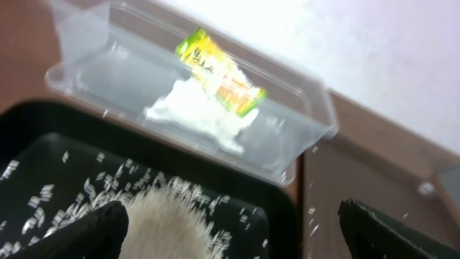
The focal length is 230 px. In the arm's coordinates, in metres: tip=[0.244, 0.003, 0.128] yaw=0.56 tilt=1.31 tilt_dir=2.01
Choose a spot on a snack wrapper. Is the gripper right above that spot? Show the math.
Snack wrapper: pixel (241, 96)
Spot straight below the gripper: below the image
Offset right in the image ≈ 0.027 m
Offset up in the image ≈ 0.149 m
Image right, in the arm's axes = (cos(yaw), sin(yaw)) = (cos(0.56), sin(0.56)) = (0.847, 0.531)
Image up, in the arm's axes = (-sin(yaw), cos(yaw)) = (-0.531, 0.847)
Move = offset right × image right + offset up × image up = 0.027 × (0.847, 0.531) + 0.149 × (-0.531, 0.847) = (-0.056, 0.141) m
Goal = tip + move = (0.244, 0.003) + (-0.056, 0.141) = (0.188, 0.144) m
Distance to move = √((-0.056)² + 0.141²) = 0.152 m
Lined up (within 0.02 m)? 0.152 ≥ 0.02, so no
